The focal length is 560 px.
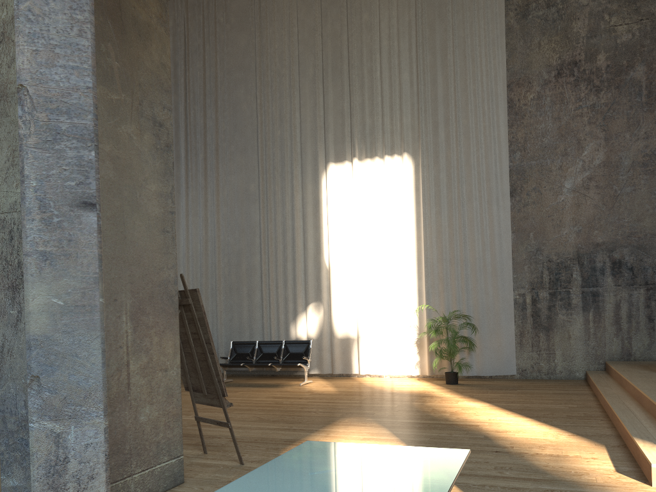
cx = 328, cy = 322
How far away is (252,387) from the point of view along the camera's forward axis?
10431 mm

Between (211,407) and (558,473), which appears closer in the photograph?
(558,473)

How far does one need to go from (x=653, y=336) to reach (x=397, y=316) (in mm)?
4488

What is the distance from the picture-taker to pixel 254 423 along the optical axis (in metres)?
6.84

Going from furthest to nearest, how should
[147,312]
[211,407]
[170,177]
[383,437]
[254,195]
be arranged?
[254,195] → [211,407] → [383,437] → [170,177] → [147,312]

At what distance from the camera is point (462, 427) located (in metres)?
6.23

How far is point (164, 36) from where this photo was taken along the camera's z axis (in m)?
4.33

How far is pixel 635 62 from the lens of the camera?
9739 millimetres

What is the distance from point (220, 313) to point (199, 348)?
25.7ft

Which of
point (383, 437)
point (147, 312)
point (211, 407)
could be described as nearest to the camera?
point (147, 312)

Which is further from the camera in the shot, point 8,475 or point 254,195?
point 254,195

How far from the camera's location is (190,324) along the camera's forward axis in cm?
487

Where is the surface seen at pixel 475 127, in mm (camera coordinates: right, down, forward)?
(2772, -3660, 10569)

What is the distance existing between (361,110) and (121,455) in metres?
9.42

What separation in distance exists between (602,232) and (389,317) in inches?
163

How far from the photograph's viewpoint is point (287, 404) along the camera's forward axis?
8.28m

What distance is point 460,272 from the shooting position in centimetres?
1071

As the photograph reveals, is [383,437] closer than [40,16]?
No

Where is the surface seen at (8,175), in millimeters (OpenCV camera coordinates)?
(-2010, -921, 3543)

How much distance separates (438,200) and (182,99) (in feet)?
21.0

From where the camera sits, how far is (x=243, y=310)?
12396 millimetres

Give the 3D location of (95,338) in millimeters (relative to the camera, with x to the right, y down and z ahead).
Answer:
(-1067, 76, 2587)

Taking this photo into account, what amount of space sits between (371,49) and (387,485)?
10782 millimetres
